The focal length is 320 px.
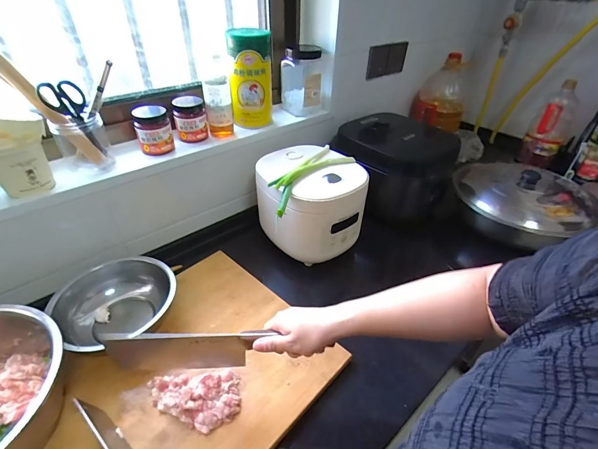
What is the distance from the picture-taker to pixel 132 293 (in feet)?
2.095

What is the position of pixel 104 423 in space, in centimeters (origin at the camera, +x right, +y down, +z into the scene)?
(-27.6, 28.2, 46.0)

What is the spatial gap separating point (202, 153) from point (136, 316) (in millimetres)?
357

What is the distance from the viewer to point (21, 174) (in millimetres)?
530

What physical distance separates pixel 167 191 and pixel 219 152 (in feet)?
0.483

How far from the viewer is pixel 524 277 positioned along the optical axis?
0.962 ft

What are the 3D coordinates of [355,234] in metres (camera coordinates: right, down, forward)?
(0.128, 0.023, 0.736)

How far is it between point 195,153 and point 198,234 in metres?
0.216

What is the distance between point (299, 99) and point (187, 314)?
1.930 feet

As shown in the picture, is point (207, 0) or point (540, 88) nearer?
point (207, 0)

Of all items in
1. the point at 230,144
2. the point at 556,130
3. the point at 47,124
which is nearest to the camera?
the point at 47,124

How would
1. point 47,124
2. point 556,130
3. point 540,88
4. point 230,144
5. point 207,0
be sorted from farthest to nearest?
point 540,88
point 556,130
point 207,0
point 230,144
point 47,124

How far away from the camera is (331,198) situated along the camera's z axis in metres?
0.626

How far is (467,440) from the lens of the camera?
0.634 ft

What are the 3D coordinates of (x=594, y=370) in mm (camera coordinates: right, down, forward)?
(155, 76, 170)

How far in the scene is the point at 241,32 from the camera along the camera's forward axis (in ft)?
2.344

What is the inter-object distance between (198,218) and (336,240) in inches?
13.61

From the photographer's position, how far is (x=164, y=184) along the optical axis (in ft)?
2.344

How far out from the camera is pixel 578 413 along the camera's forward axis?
163 mm

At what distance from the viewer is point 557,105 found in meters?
1.045

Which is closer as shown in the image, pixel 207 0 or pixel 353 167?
pixel 353 167

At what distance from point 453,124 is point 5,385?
1.313 meters

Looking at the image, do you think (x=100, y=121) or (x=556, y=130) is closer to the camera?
(x=100, y=121)
